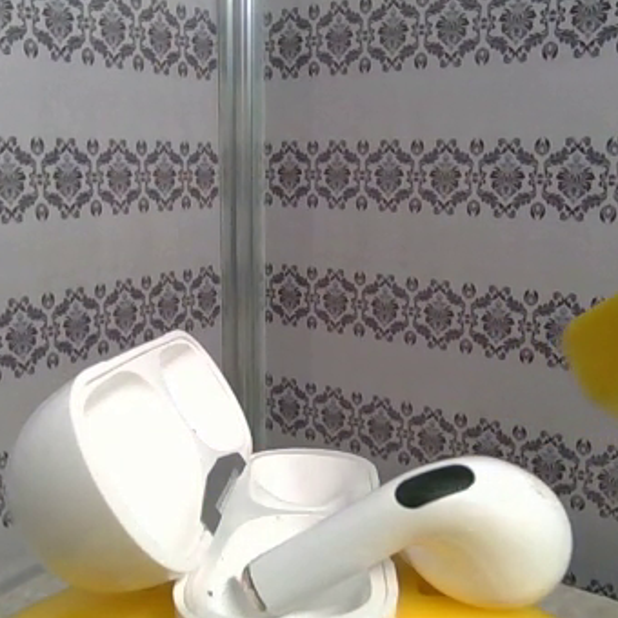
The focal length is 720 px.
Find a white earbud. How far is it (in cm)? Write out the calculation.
Location: (482, 528)
Edges: (289, 539), (569, 528)
Size in pixels = √((569 − 289)² + (539 − 528)²) = 280 px
Actual size ≈ 2.8 cm
Depth = focal length × actual size / size in pixels = 720 × 2.8 / 280 = 7.2 cm
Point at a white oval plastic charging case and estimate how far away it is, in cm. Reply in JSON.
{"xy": [162, 435], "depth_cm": 8.0}
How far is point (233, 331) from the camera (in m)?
0.84
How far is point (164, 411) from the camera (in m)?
0.08
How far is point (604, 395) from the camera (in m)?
0.13
